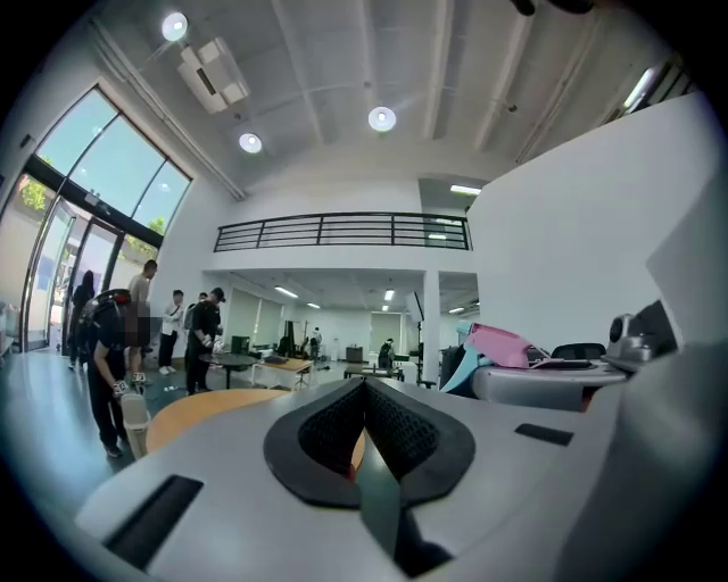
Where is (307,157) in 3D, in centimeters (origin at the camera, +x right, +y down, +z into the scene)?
(-127.6, -316.7, 321.0)

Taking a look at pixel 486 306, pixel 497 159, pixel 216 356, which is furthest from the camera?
pixel 497 159

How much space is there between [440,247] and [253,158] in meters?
4.844

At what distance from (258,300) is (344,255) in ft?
12.429

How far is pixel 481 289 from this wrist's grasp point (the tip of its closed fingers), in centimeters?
278.9

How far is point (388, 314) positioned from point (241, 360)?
5058 millimetres

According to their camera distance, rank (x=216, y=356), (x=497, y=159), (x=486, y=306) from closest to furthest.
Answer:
1. (x=216, y=356)
2. (x=486, y=306)
3. (x=497, y=159)

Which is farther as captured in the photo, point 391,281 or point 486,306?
point 391,281

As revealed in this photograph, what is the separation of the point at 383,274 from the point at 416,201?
1533 millimetres

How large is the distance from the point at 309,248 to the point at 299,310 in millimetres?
4106

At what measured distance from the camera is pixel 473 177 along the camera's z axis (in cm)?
275.0

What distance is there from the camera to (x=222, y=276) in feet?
11.180

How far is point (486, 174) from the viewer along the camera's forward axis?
8.885 feet

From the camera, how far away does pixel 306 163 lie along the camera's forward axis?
319.3 centimetres

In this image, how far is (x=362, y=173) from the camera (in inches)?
118.69

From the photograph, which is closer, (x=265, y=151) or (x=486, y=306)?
(x=486, y=306)

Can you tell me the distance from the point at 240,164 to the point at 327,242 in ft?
11.057

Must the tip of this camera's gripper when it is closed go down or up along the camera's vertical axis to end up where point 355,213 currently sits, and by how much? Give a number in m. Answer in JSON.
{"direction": "up", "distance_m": 1.502}

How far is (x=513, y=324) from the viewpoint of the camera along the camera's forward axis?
1.619 meters

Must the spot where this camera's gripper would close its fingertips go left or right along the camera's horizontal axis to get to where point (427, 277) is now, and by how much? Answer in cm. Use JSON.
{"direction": "right", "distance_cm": 92.6}

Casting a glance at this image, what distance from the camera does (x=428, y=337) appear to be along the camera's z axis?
2223 millimetres

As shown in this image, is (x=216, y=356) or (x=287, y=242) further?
(x=287, y=242)

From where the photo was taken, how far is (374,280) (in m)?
3.575

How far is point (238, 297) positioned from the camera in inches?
157.21

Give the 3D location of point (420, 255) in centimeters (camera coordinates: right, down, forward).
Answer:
(85.9, -61.0, 249.4)

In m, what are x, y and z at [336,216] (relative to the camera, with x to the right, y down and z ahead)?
(-0.494, -1.426, 2.917)

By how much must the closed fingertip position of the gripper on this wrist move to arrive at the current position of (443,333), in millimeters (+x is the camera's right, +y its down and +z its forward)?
(2683, 1246, 5336)
